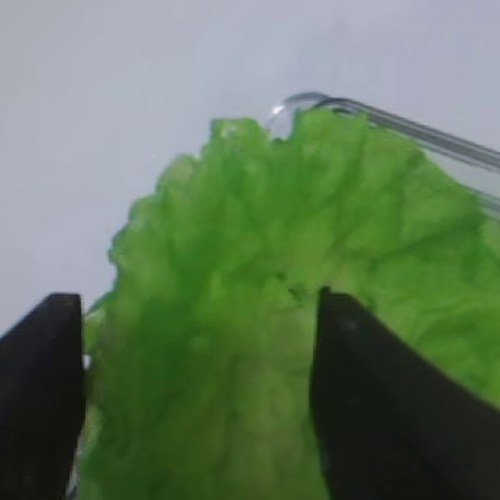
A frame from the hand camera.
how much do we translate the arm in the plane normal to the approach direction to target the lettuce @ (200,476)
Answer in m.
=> 0.001 meters to the right, then 0.038 meters down.
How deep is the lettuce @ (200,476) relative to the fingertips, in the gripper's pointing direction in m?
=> 0.010 meters.
